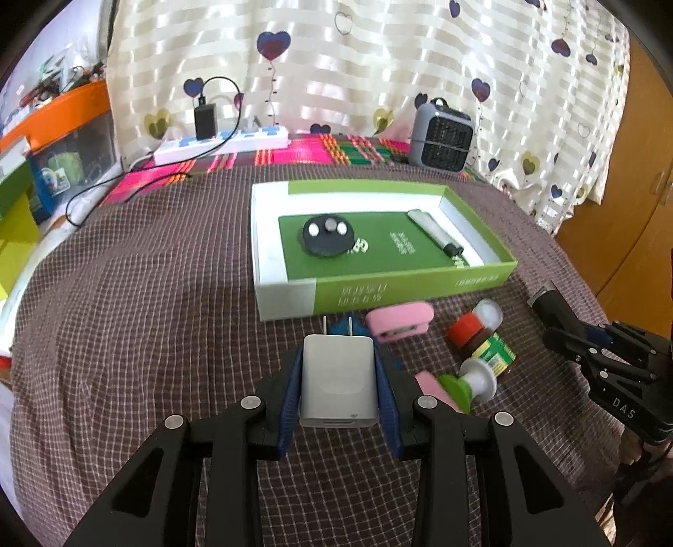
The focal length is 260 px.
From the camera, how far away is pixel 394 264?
0.763ft

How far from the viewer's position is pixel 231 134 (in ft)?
1.213

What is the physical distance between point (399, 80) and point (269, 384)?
0.592 m

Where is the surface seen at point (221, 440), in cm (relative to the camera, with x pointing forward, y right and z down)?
(5.9, -3.2, 4.4)

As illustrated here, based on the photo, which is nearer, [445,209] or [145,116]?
[445,209]

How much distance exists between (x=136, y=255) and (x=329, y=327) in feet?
0.663

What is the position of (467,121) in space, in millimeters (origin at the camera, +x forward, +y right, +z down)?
(342, 230, -287)

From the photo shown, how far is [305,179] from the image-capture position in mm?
331

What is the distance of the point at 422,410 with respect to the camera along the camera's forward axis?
7.3 cm

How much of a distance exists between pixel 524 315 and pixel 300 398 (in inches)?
9.46

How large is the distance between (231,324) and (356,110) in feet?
1.701

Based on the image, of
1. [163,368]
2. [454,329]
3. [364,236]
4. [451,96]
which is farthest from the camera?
[451,96]

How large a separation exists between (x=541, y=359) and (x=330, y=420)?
0.216 m

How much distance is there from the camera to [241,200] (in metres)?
0.280

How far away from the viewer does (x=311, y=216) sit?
0.884 ft

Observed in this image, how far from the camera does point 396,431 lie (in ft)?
0.225

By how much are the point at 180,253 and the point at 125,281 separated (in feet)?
0.206

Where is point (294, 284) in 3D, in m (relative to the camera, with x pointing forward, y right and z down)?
(0.156, -0.025, -0.001)

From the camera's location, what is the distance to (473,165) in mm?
575

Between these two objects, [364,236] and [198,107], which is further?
[198,107]

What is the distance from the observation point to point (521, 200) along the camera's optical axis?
66.8 centimetres

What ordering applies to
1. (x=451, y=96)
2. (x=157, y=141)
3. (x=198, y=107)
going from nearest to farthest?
(x=198, y=107)
(x=157, y=141)
(x=451, y=96)

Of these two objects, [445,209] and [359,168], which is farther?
[359,168]
